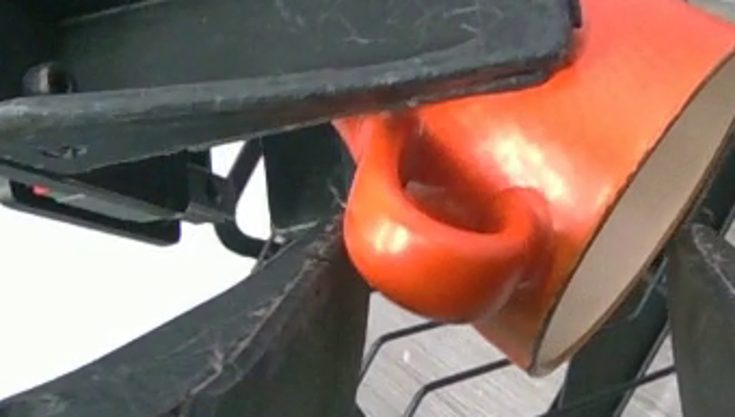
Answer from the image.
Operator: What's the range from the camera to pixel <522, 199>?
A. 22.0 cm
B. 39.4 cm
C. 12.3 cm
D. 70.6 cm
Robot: C
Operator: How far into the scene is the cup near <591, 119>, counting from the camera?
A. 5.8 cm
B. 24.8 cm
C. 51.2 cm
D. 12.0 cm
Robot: D
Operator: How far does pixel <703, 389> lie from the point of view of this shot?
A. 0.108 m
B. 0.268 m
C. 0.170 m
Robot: A
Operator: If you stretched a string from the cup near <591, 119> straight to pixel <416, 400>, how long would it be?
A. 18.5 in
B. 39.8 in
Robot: A
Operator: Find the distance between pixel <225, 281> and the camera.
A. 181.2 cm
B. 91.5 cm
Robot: B
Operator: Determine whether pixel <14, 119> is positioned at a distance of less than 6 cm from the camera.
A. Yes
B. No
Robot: B
